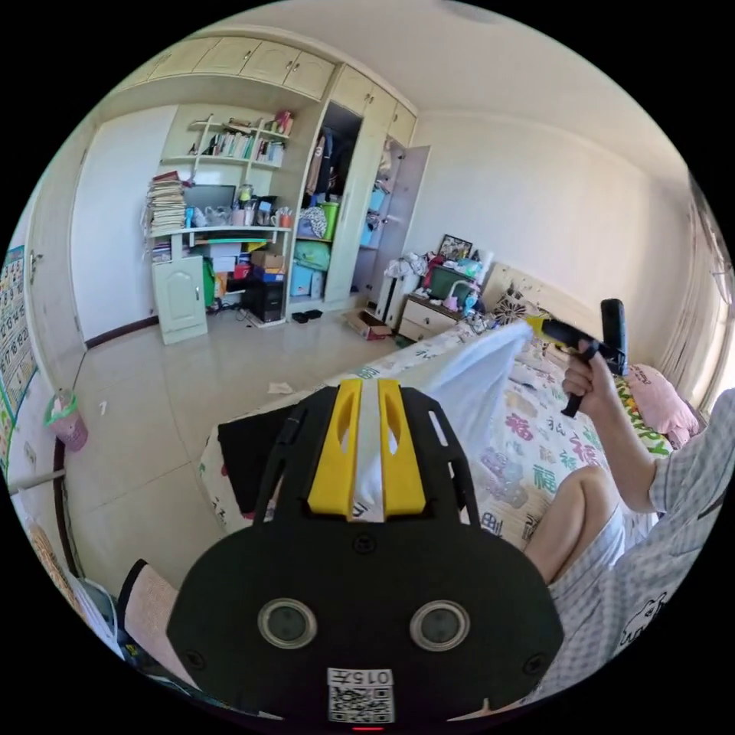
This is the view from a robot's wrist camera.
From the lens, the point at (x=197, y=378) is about 99 cm away.
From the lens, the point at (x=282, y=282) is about 156 cm away.
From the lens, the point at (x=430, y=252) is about 164 cm away.
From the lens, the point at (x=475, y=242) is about 158 cm away.
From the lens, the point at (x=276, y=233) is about 137 cm away.
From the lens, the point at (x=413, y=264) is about 159 cm away.
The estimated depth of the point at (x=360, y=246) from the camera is 208 cm.
